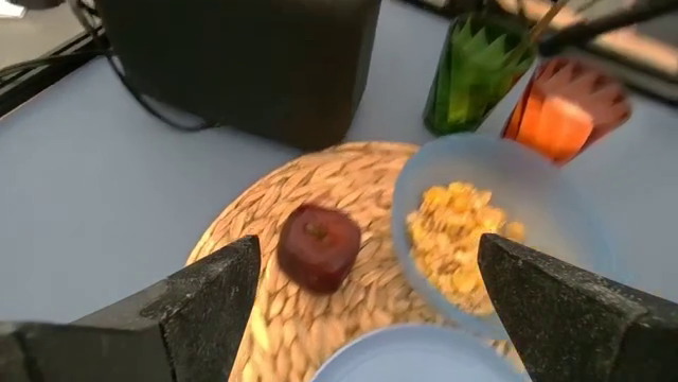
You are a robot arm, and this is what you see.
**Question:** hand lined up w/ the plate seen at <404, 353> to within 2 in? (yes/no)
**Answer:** no

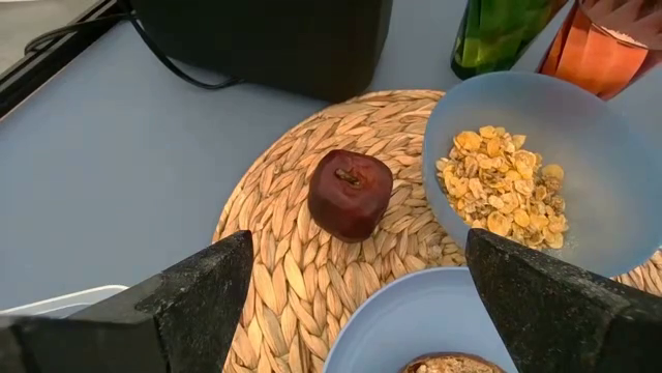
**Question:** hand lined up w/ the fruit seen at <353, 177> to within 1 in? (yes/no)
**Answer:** yes

